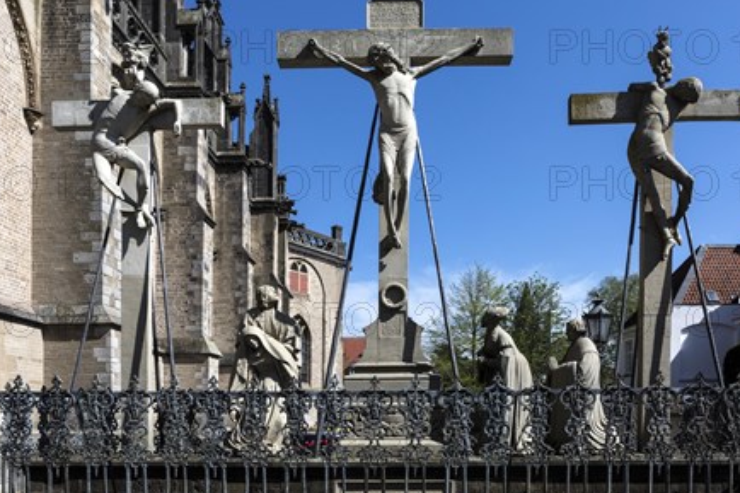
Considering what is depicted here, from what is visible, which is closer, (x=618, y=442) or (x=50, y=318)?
(x=618, y=442)

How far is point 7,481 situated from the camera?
7552mm

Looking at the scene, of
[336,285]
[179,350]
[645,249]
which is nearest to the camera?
[645,249]

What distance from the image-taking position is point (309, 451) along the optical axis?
24.2ft

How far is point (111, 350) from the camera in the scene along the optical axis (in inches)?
656

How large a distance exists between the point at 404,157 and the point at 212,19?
23.9 metres

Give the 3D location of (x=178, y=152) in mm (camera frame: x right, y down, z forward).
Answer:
(-5257, -2571, 25223)

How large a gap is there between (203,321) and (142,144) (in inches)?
645

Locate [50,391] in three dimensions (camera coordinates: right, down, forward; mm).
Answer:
(-2489, 1128, 7203)

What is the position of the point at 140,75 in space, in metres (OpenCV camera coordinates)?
(-2.25, -1.67, 9.01)

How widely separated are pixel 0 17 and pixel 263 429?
1176 cm

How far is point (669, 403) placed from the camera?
717 centimetres

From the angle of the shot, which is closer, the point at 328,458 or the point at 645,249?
the point at 328,458

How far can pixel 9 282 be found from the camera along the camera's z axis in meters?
16.0

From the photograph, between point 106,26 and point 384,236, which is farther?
point 106,26

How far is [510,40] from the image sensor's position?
9448 millimetres

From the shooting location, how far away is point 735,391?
7029mm

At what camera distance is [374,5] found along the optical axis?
9512mm

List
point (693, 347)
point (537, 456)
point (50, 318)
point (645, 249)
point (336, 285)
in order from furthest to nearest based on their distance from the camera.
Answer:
point (336, 285)
point (693, 347)
point (50, 318)
point (645, 249)
point (537, 456)

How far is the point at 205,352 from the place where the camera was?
24.4m

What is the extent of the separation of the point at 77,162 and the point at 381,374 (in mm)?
10050

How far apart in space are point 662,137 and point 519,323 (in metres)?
24.0

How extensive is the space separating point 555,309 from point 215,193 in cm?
1356
